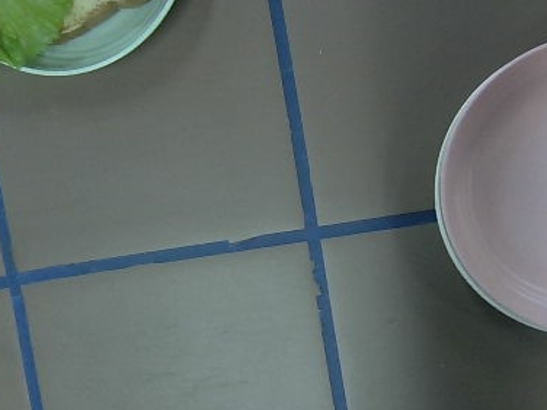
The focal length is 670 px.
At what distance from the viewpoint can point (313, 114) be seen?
503mm

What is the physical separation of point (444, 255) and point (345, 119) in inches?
4.86

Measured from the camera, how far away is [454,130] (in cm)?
45.8

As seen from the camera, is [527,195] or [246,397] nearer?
[527,195]

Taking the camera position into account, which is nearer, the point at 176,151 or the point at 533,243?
the point at 533,243

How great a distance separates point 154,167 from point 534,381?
1.067 ft

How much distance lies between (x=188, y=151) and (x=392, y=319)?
0.199m

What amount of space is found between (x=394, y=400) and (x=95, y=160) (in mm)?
294

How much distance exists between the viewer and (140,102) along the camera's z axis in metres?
0.521

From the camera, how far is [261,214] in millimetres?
510

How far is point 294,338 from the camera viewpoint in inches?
20.07

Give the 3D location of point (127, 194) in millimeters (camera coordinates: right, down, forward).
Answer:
(-113, -8, 525)

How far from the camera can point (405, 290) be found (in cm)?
49.8

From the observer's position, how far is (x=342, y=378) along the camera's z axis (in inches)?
19.92

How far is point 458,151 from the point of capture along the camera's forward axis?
1.524 feet

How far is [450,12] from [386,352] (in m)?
0.253

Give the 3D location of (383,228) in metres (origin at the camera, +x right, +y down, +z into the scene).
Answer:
(0.082, 0.018, 0.499)

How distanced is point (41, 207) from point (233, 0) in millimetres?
218

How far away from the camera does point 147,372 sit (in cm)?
52.7

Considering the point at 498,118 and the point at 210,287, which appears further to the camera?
the point at 210,287

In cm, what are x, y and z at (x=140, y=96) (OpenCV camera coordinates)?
(-10.1, -8.3, 52.1)
